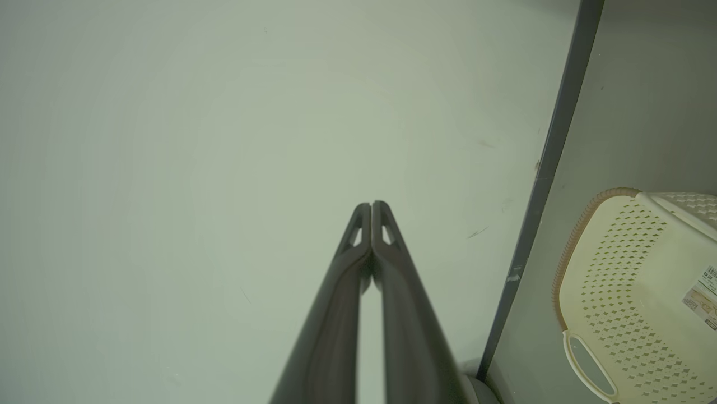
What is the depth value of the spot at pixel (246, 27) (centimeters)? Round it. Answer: 42 cm
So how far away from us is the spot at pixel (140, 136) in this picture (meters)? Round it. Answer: 0.46 m
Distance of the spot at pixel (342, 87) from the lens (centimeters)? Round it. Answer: 48 cm
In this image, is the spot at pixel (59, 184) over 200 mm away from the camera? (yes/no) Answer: Yes
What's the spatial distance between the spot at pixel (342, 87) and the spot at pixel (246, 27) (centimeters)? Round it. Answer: 17 cm
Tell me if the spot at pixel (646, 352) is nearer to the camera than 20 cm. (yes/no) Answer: No
